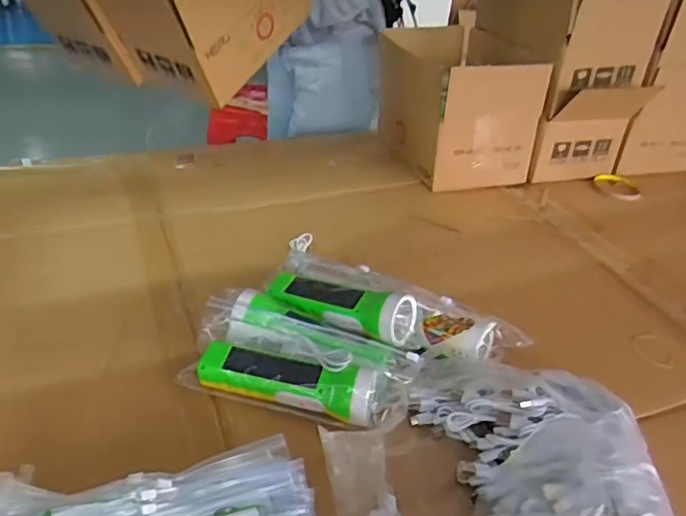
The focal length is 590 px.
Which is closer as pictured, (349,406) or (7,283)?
(349,406)

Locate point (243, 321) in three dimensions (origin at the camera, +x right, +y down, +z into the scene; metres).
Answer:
(-0.102, 0.065, 0.607)

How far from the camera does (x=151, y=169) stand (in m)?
1.006

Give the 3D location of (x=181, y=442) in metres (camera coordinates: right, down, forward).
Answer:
(-0.146, 0.167, 0.537)

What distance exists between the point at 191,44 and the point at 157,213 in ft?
0.831

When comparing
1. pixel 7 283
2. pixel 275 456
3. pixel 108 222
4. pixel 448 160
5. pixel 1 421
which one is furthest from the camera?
pixel 448 160

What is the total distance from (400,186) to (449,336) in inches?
17.89

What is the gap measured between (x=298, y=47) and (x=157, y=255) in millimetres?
726

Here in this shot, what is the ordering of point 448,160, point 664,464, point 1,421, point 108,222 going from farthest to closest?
point 448,160 → point 108,222 → point 664,464 → point 1,421

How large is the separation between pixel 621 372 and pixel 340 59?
0.869 meters

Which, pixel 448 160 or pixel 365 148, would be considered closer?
pixel 448 160

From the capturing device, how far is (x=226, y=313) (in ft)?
2.001

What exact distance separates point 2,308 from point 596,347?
0.689 m

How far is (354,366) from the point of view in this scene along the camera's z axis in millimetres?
553

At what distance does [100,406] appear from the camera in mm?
562

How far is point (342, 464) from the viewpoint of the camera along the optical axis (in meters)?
0.479

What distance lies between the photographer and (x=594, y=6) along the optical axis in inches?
36.22

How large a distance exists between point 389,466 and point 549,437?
0.136m

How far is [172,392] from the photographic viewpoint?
57.7 cm

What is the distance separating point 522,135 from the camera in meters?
0.970

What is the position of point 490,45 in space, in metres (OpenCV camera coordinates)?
(0.260, -0.375, 1.046)

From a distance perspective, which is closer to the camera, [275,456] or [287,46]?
[275,456]

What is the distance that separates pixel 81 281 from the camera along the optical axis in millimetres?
711
